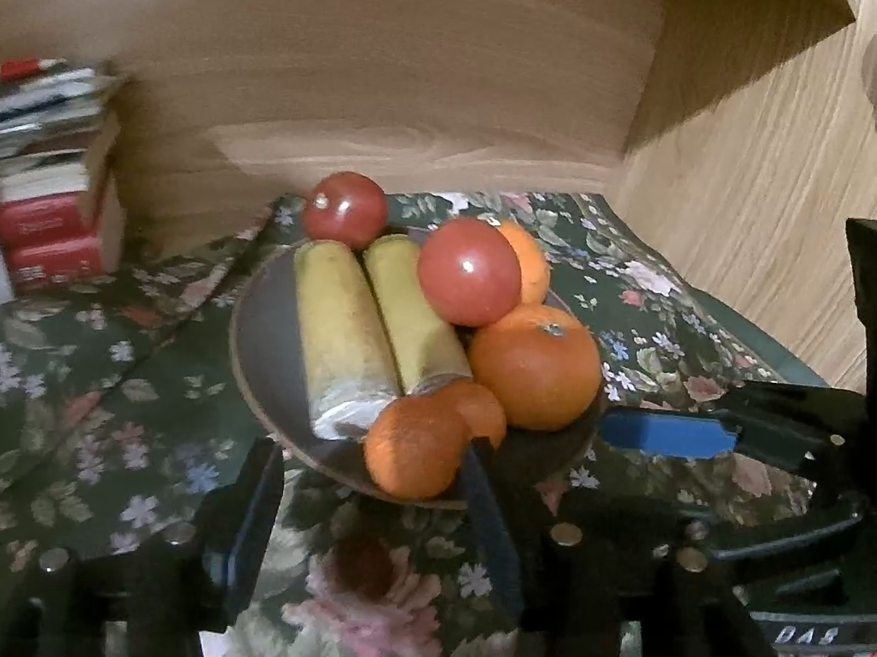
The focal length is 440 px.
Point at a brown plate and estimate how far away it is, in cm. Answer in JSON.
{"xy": [263, 327], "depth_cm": 21.4}
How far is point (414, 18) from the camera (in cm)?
27.4
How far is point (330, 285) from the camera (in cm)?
20.4
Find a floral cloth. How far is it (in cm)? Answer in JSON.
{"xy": [83, 415], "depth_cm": 17.1}
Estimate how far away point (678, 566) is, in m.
0.06
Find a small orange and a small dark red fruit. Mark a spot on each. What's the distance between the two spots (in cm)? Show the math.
Small orange: pixel (416, 441), depth ≈ 13.9 cm
Small dark red fruit: pixel (343, 210), depth ≈ 23.4 cm
Gap in the image plane ≈ 10.7 cm
Depth gap = 23.4 - 13.9 = 9.5 cm
Total distance = sqrt(gap in the image plane^2 + depth gap^2) = sqrt(10.7^2 + 9.5^2) = 14.3 cm
